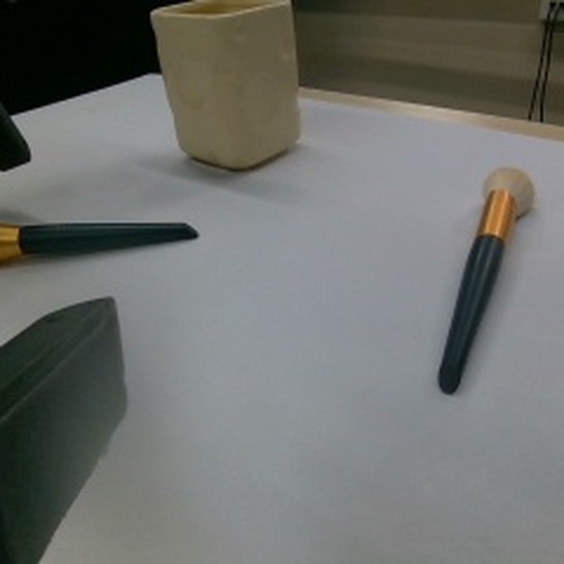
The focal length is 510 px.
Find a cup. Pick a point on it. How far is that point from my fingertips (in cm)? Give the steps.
Where the fingertips would meet: at (363, 311), depth ~ 11.2 cm
Cup: at (226, 38), depth ~ 33.0 cm
Ahead = object depth - fingertip depth = 33.0 - 11.2 = 21.8 cm
Right of the fingertips ~ -7.1 cm
Down from the fingertips ~ -16.4 cm
Total distance = sqrt(ahead**2 + right**2 + down**2) = sqrt(21.8**2 + (-7.1)**2 + (-16.4)**2) = 28.2 cm
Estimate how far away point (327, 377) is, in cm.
21.1
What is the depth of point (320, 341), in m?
0.229
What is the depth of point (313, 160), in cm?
40.0
